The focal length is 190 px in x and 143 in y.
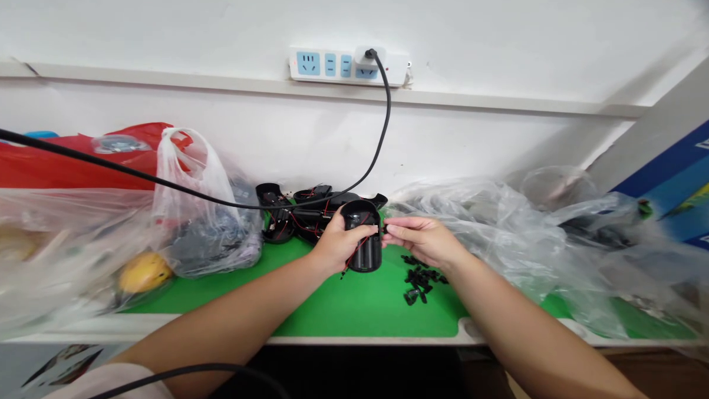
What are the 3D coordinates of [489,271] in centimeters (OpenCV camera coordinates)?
(18.3, 13.0, 25.5)

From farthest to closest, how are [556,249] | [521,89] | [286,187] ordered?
[286,187] > [521,89] > [556,249]

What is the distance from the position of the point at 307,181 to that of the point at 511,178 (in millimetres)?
544

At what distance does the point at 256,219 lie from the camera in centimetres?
36.9

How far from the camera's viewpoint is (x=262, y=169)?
0.480 m

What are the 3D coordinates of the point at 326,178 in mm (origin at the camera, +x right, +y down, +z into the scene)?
(-76, -76, 498)

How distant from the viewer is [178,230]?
27.4 centimetres

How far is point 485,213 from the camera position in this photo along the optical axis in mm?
444

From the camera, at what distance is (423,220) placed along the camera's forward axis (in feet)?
0.969

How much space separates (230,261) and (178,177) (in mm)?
183

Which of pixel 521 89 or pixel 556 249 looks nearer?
pixel 556 249

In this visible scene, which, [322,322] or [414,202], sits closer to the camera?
[322,322]

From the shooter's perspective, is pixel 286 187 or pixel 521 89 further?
pixel 286 187

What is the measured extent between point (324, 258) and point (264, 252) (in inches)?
7.20

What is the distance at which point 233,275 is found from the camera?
33.1 centimetres

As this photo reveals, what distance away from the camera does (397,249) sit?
1.295 ft

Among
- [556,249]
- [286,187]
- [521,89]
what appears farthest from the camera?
[286,187]

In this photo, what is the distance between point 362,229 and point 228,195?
211mm

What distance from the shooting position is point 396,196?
514 millimetres

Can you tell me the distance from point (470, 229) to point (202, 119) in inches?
22.22

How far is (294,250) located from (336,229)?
0.156 metres

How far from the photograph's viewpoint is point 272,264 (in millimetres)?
358

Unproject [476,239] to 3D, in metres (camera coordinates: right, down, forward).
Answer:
(0.198, 0.087, 0.304)
